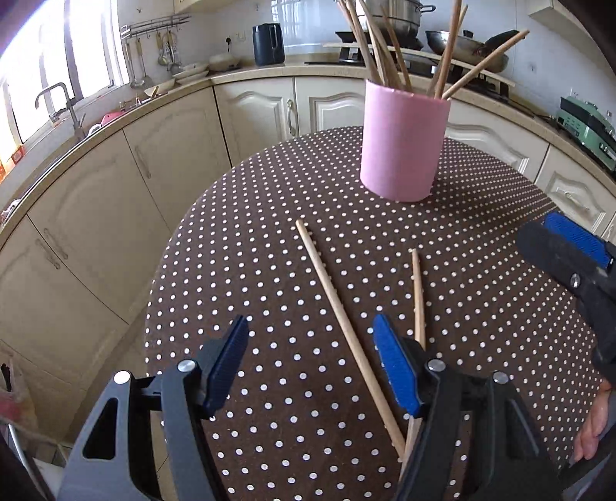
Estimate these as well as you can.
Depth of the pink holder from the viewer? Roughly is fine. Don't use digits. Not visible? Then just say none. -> One hundred seventy-seven millimetres.
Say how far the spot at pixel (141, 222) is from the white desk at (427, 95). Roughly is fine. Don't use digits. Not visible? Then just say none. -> none
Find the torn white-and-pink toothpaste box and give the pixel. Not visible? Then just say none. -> none
